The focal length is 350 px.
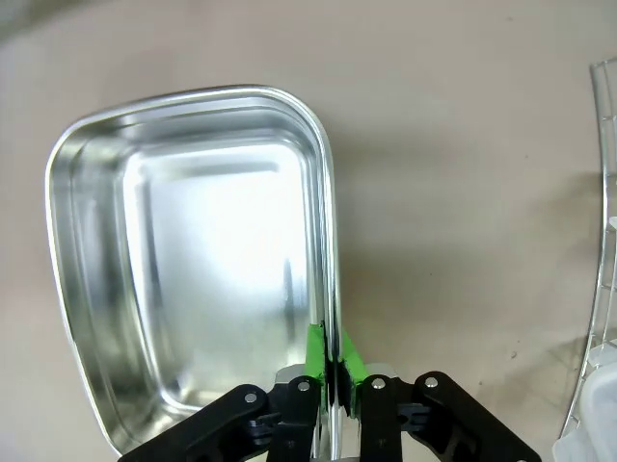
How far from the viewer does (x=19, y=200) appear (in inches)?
7.20

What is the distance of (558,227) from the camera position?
0.563ft

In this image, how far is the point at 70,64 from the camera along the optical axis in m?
0.167

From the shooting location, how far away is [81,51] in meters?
0.166

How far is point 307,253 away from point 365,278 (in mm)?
38

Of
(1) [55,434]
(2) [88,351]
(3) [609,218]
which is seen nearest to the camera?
(2) [88,351]

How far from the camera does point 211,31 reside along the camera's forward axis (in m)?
0.163

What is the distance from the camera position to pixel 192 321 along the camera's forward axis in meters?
0.174

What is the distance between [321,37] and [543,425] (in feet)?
0.996

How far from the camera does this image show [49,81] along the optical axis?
0.169 metres

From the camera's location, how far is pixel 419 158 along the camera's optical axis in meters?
0.170

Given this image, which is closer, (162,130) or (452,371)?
(162,130)

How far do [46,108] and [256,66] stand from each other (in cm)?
14.6

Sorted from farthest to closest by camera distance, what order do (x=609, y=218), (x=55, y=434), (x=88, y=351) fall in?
(x=55, y=434), (x=609, y=218), (x=88, y=351)

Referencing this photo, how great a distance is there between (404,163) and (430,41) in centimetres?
7.1

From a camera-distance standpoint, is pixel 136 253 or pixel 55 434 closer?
pixel 136 253

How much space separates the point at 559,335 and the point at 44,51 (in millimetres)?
400

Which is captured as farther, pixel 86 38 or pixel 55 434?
pixel 55 434

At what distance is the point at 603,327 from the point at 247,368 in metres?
0.245

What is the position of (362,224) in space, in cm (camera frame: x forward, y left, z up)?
(17.7, -2.7, 0.7)

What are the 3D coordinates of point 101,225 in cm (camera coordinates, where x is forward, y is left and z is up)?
(15.8, 10.7, 0.7)

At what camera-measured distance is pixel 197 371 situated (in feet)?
0.587

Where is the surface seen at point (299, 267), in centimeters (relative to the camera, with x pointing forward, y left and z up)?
(16.6, 0.5, -1.3)
